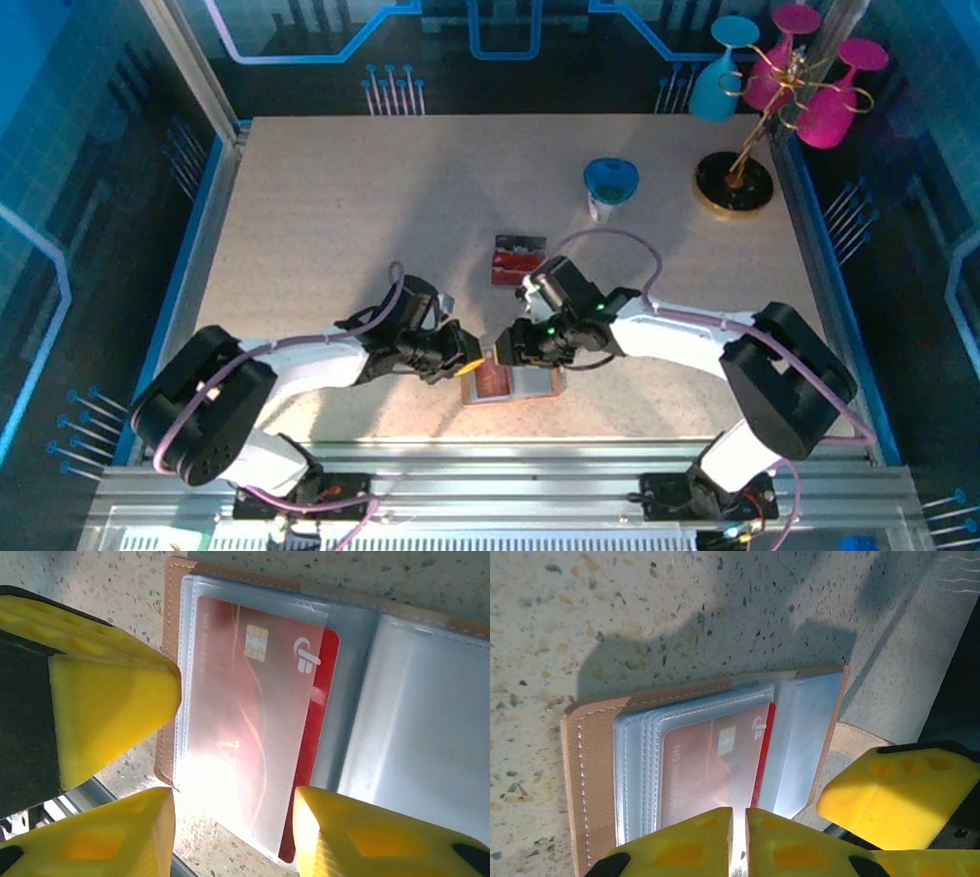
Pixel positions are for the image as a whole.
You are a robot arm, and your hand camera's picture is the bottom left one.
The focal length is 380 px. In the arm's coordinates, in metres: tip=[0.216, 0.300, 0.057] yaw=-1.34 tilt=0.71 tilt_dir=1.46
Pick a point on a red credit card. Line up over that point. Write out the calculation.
Red credit card: pixel (256, 720)
Going straight down, the gripper lands at: (304, 753)
Offset right in the picture ≈ -0.018 m
Offset up in the picture ≈ 0.007 m
Picture right, in the arm's axes = (cos(yaw), sin(yaw)) = (cos(-1.34), sin(-1.34)) = (0.229, -0.973)
Picture up, in the arm's axes = (-sin(yaw), cos(yaw)) = (0.973, 0.229)
Move = offset right × picture right + offset up × picture up = -0.018 × (0.229, -0.973) + 0.007 × (0.973, 0.229) = (0.003, 0.019) m
Target = tip + move = (0.216, 0.300) + (0.003, 0.019) = (0.219, 0.319) m
Length of the move = √(0.003² + 0.019²) = 0.019 m
Lined up to begin with (within 0.02 m)? 0.019 < 0.02, so yes
